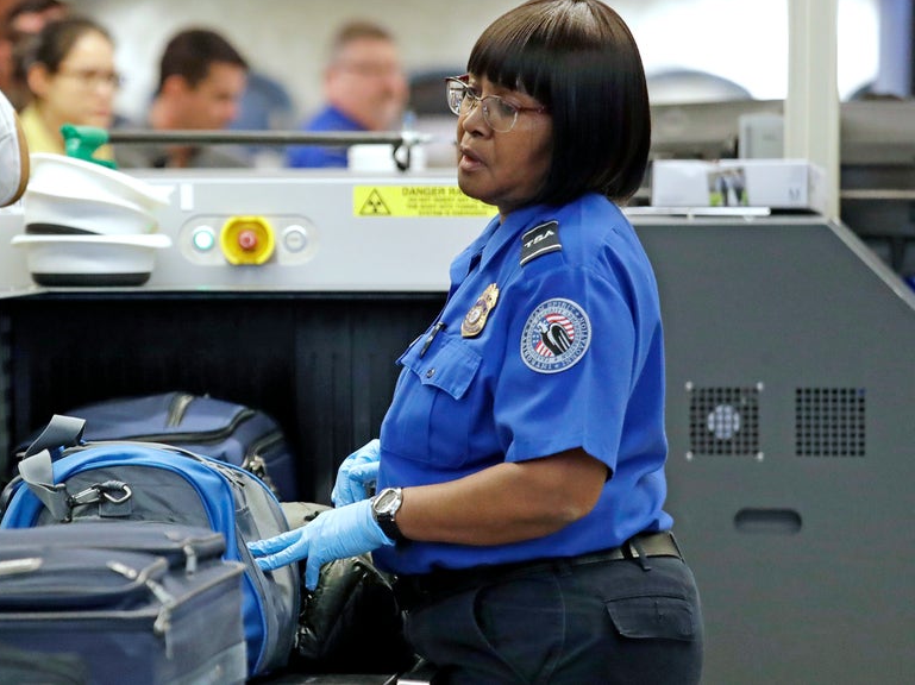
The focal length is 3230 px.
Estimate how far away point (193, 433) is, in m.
5.082
